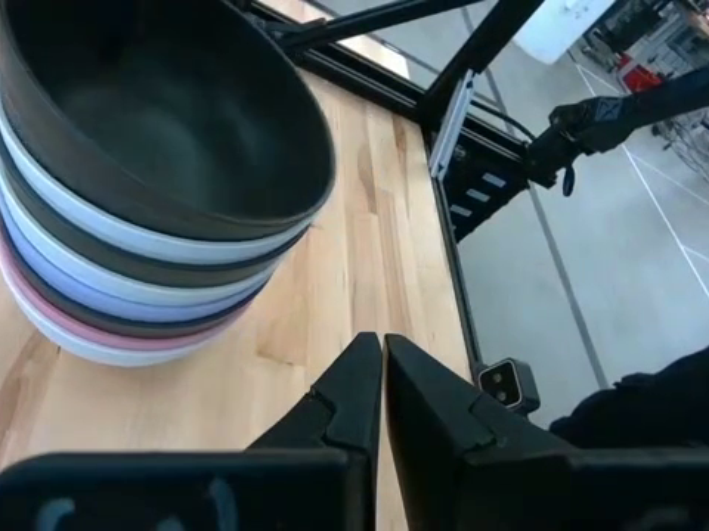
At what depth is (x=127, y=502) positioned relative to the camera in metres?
0.035

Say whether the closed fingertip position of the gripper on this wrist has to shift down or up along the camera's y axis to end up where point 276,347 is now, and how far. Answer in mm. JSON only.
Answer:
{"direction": "down", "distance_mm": 46}

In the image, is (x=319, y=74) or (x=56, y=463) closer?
(x=56, y=463)

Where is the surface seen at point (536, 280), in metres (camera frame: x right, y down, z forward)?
(0.854, 0.073, 2.273)

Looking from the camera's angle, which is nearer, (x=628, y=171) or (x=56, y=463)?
(x=56, y=463)

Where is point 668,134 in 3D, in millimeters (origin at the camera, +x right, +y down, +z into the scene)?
(3112, -1298, 4832)

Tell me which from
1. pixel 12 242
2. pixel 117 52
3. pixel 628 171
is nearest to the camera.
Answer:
pixel 12 242

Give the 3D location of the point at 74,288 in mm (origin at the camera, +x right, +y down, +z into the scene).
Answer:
(-120, 10, 199)

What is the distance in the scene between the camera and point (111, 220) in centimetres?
16.6

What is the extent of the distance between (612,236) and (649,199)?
43.02 inches

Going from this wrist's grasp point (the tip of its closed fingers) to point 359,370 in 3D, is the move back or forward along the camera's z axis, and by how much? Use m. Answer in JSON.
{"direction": "back", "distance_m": 0.026}

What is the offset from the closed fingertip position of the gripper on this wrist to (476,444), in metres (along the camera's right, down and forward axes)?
(0.009, 0.002, -0.050)

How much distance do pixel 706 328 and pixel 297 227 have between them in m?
3.592

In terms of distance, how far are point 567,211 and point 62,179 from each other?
9.957 feet

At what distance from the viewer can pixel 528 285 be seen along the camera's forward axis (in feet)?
7.274

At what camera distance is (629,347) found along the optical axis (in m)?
2.382

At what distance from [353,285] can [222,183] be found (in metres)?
0.226

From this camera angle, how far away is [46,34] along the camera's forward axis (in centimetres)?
20.0

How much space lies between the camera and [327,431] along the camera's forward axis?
0.062 m

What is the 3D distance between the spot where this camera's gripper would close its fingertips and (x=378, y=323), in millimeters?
352

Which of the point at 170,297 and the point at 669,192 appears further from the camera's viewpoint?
the point at 669,192

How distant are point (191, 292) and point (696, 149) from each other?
230.26 inches

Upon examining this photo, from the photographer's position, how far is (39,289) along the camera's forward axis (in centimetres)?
21.3

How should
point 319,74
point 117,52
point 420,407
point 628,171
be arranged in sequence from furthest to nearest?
point 628,171 → point 319,74 → point 117,52 → point 420,407

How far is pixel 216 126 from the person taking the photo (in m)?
0.266

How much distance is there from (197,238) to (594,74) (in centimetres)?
557.4

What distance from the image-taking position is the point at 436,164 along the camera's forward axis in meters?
0.668
